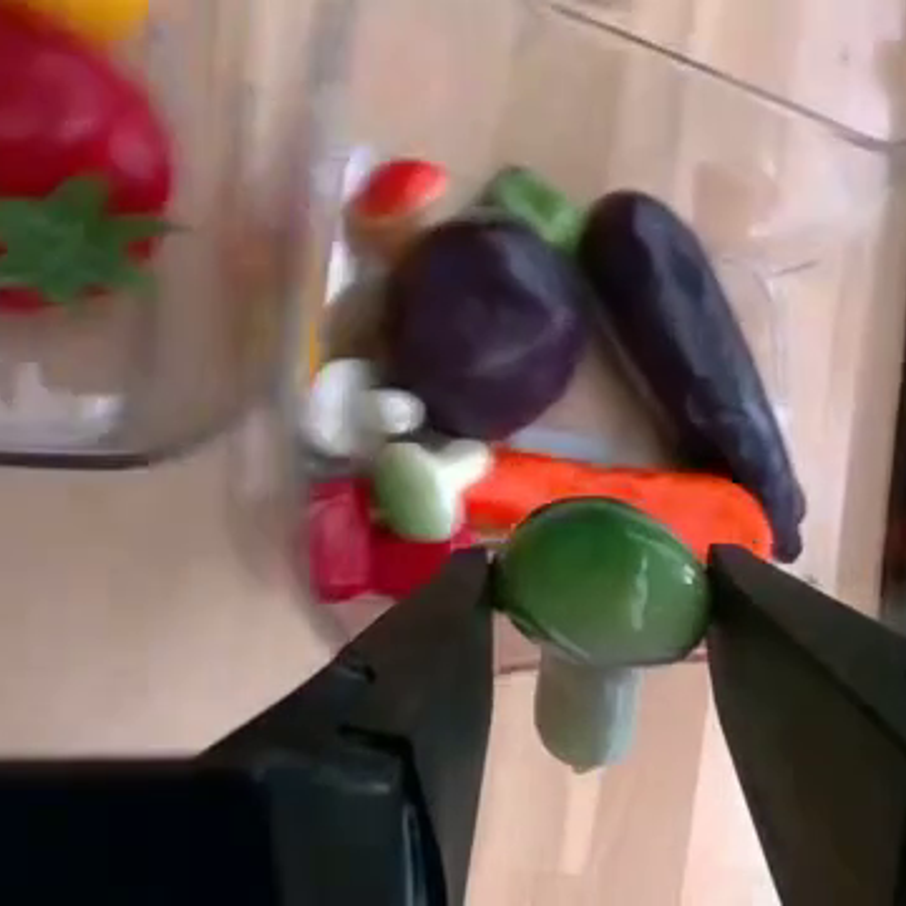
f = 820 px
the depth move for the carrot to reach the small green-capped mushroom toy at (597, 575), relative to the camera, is closer
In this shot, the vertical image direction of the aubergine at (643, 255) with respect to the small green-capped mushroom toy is up.
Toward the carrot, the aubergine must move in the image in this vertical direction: down.
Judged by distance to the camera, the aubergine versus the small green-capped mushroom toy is farther.
